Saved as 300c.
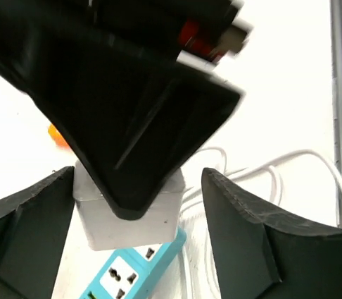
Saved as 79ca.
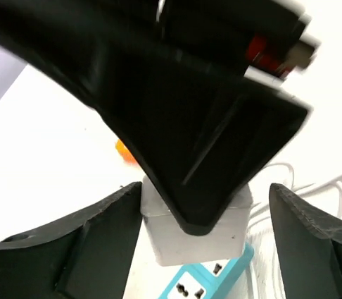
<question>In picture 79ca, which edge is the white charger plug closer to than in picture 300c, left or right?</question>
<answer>Right.</answer>
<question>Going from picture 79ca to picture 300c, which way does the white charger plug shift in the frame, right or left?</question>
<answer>Left.</answer>
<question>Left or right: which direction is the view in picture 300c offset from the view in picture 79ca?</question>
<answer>Right.</answer>
